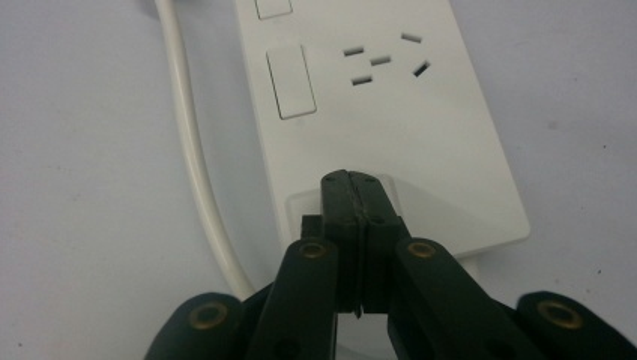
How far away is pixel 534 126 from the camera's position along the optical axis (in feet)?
0.462

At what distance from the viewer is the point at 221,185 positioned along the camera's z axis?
14.0 cm

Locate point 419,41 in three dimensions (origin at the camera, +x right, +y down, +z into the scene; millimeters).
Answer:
(39, -53, 124)

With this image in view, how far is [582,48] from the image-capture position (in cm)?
14.8

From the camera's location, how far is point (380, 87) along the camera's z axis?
0.396ft

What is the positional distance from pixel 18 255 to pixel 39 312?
2.6 cm

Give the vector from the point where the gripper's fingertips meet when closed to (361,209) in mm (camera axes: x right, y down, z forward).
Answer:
(2, 1, -32)

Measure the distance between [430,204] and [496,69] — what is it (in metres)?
0.081

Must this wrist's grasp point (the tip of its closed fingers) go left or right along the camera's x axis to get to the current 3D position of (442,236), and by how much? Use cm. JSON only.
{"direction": "right", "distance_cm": 3.3}

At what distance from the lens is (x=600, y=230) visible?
0.131 metres

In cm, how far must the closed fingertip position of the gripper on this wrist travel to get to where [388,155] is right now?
2.2

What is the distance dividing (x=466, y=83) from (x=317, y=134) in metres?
0.058

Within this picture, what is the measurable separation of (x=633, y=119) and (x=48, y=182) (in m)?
0.257

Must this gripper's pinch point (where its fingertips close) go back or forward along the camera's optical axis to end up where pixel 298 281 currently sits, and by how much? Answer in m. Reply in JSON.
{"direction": "back", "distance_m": 0.050}

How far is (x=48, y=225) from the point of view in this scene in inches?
5.48

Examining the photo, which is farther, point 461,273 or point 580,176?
point 580,176

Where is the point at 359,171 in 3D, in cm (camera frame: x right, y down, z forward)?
(1.5, -0.3, 11.4)

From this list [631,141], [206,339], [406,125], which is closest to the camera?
[206,339]

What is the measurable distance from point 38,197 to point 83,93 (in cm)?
5.1

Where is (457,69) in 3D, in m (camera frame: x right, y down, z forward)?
(0.052, -0.041, 0.121)

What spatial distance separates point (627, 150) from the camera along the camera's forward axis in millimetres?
138

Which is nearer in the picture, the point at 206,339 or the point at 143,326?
the point at 206,339

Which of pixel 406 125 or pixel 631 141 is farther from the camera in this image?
pixel 631 141

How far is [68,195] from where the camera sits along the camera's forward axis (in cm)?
14.2

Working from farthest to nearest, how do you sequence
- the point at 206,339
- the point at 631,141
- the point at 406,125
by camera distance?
the point at 631,141
the point at 406,125
the point at 206,339

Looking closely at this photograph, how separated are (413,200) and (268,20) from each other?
0.090 m

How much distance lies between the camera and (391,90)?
0.120m
